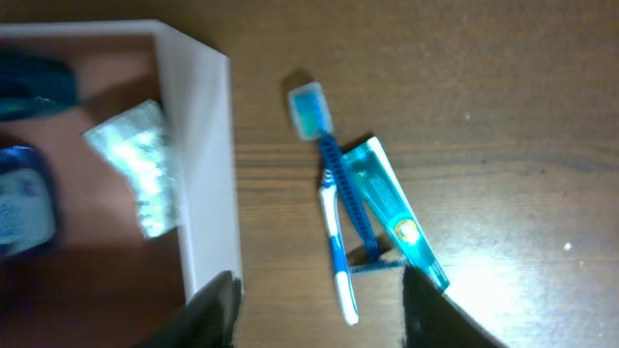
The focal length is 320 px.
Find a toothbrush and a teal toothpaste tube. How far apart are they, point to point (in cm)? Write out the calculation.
Toothbrush: pixel (327, 189), depth ≈ 23.7 cm
Teal toothpaste tube: pixel (366, 159), depth ≈ 22.8 cm
Offset across the image ≈ 3.5 cm
Depth offset = 23.7 - 22.8 = 0.9 cm
Total distance = √(offset across the image² + depth offset²) = √(3.5² + 0.9²) = 3.6 cm
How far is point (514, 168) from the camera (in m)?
0.23
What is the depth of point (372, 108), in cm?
22.9
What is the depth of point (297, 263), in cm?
25.5
